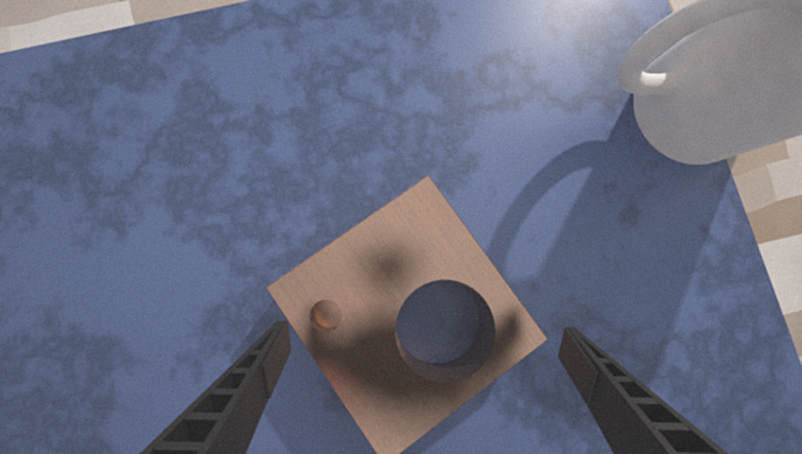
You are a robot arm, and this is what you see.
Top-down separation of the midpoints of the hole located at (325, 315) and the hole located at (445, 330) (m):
0.052 m
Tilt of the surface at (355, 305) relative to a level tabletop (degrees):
0 deg
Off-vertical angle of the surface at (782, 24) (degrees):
0 deg
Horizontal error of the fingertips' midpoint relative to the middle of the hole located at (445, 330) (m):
0.011 m
